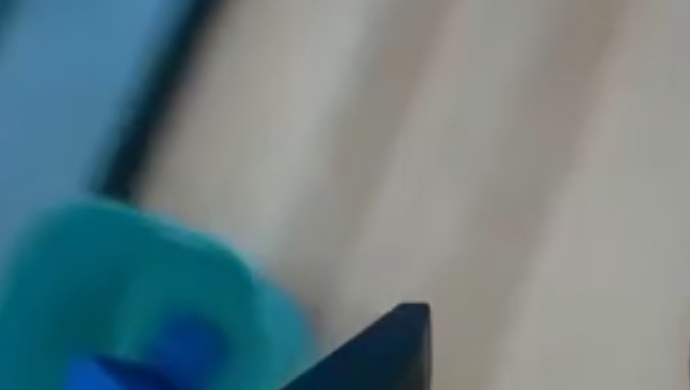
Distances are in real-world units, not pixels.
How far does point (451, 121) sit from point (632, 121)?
0.316ft

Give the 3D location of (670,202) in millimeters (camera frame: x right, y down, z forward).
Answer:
(159, 4, 385)

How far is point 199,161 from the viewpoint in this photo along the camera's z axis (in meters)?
0.498

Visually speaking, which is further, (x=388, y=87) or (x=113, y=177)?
(x=113, y=177)

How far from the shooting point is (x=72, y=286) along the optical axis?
45.2cm

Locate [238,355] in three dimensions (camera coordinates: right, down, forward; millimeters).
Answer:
(-54, 85, 448)

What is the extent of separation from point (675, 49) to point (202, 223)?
0.276 meters

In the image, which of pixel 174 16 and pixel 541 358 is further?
pixel 174 16

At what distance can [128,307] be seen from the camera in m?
0.480

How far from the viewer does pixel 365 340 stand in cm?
9.6

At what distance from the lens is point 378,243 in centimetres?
43.9

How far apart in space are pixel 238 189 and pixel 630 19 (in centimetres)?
23.6

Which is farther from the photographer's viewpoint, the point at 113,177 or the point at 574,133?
the point at 113,177

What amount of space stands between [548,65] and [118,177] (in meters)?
0.258

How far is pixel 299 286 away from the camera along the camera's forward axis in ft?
1.475

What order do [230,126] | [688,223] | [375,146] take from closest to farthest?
[688,223] → [375,146] → [230,126]

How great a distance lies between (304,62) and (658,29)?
0.660 ft

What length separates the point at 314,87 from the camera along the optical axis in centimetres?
48.4

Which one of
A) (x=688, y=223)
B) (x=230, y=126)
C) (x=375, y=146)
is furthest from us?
(x=230, y=126)

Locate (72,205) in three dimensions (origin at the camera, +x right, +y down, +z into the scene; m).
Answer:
(-0.126, 0.005, 0.414)

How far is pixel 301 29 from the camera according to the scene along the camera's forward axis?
1.640 ft

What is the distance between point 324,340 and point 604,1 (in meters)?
0.234

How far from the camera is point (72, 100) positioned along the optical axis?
162.9 cm
